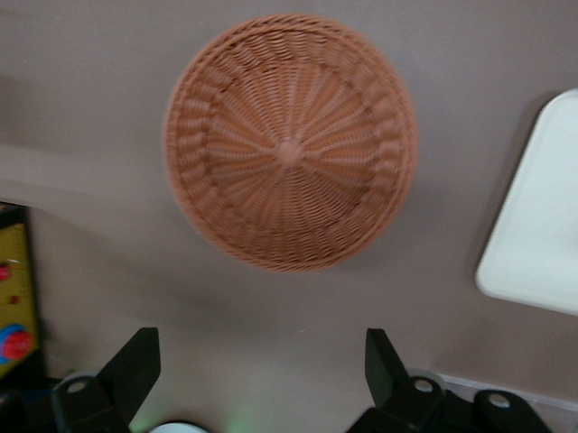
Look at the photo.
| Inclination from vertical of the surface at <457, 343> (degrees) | 90 |
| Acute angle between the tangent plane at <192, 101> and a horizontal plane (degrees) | 60 |
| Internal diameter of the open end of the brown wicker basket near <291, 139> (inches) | 10.8 |
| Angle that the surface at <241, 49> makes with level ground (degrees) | 54 |
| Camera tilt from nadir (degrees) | 19 |
